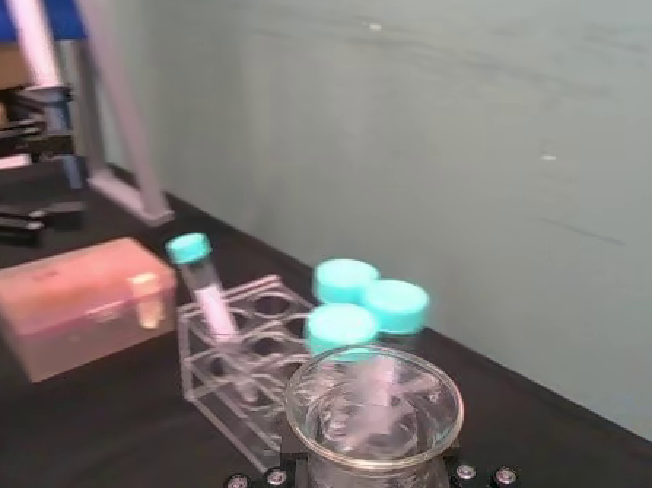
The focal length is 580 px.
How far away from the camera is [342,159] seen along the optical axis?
1022mm

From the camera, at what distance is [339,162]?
40.57 inches

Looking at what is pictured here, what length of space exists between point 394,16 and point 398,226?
33.7 centimetres

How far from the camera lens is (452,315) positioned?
3.129 ft

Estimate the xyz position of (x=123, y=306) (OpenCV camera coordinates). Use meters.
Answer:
(-0.152, 0.047, 0.435)

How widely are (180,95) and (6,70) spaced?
0.678 m

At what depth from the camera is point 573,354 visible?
2.670 feet

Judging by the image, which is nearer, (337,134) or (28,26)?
(28,26)

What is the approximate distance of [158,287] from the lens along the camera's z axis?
17.78 inches

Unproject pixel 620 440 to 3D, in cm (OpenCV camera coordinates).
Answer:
(19.6, 13.1, 37.6)

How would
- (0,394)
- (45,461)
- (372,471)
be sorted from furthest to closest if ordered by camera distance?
(0,394) → (45,461) → (372,471)

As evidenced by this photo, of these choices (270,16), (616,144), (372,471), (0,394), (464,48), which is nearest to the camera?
(372,471)

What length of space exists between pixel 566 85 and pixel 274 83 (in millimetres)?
566

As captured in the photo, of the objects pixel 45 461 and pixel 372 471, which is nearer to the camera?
pixel 372 471

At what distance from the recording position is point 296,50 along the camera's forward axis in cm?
101.7

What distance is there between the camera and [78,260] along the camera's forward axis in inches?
18.24

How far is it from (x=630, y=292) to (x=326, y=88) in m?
0.582

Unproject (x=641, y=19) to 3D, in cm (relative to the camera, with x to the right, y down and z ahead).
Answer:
(34.8, -24.9, 61.5)

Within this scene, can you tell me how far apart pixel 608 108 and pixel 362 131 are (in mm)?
406

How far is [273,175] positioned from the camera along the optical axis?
46.57 inches

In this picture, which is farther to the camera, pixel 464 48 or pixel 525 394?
pixel 464 48

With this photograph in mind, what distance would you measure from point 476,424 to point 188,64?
3.618 ft

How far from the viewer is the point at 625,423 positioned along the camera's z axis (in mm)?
792
